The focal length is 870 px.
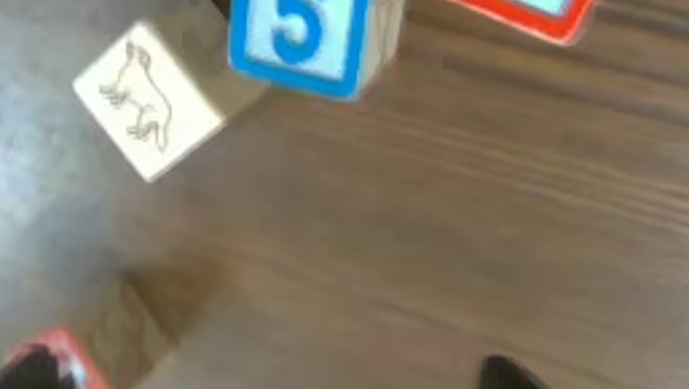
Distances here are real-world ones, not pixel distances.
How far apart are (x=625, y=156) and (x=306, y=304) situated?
9.4cm

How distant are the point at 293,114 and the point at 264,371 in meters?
0.08

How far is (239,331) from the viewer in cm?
25.8

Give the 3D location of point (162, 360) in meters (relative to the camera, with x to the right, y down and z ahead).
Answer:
(-0.055, 0.049, 0.265)

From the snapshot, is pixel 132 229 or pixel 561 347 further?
pixel 132 229

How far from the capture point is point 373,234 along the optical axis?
229 millimetres

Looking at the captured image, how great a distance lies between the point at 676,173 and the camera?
0.20 metres

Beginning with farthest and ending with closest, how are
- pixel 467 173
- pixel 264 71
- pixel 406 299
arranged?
pixel 406 299, pixel 467 173, pixel 264 71

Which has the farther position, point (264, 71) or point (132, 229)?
point (132, 229)

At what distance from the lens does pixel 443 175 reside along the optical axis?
0.707 ft

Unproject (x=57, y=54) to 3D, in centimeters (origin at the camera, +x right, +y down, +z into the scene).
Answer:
(-8.1, -3.9, 23.7)

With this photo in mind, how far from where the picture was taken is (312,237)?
0.24m

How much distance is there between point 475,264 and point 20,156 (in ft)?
0.45

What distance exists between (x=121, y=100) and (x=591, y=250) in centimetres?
11.5

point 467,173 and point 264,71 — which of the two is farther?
point 467,173

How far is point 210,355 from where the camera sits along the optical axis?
26.6cm

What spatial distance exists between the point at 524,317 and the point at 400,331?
0.03 meters

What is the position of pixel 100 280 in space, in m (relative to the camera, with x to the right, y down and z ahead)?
(-0.075, 0.026, 0.268)

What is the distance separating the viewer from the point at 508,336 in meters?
0.23

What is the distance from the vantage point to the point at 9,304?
28.7cm

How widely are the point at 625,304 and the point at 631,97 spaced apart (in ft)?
0.17

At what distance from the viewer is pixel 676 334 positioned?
0.21m

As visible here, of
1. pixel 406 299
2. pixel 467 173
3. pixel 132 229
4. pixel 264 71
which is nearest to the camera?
pixel 264 71
